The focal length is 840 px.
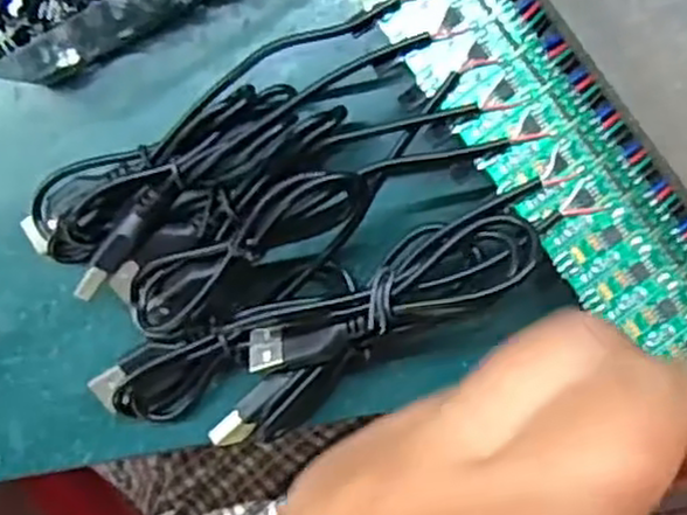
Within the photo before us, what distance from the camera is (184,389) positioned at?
26.0 centimetres

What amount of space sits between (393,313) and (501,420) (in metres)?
0.08

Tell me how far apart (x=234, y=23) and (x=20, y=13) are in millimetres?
61

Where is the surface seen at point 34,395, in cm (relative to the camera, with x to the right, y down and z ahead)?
(-9.2, 4.2, 27.7)

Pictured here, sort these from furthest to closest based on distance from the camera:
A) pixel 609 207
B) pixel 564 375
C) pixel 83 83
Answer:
pixel 83 83, pixel 609 207, pixel 564 375

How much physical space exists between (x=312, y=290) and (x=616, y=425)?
0.434 feet

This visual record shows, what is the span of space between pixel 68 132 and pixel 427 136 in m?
0.12

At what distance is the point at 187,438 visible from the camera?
270 mm

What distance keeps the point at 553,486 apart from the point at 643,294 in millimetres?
104

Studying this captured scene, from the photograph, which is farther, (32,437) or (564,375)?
(32,437)

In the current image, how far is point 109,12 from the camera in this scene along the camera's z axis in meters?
0.25

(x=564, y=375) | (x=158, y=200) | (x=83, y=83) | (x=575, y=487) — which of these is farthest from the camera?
(x=83, y=83)

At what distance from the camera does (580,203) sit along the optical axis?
21.5 centimetres

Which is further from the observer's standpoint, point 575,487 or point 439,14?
point 439,14

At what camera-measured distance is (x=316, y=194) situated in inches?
8.74

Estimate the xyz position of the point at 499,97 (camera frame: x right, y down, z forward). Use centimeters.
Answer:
(4.2, -4.3, 22.0)

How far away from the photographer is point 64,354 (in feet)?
0.90

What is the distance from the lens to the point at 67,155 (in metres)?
0.27

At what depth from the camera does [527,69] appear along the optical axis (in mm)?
218

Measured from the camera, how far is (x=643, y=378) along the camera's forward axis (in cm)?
13.4

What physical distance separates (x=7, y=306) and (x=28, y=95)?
0.215 feet

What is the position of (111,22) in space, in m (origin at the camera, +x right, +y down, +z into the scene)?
(-0.065, -0.068, 0.255)
